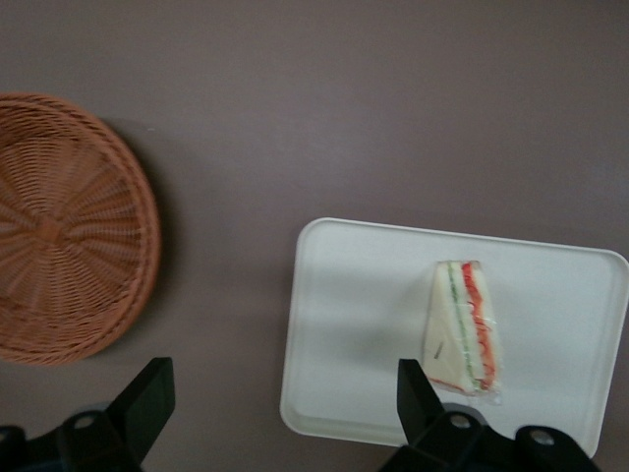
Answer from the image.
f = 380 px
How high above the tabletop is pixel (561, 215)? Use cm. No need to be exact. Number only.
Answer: 0
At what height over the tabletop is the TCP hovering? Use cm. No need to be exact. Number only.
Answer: 28
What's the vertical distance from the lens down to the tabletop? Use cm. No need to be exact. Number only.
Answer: 44
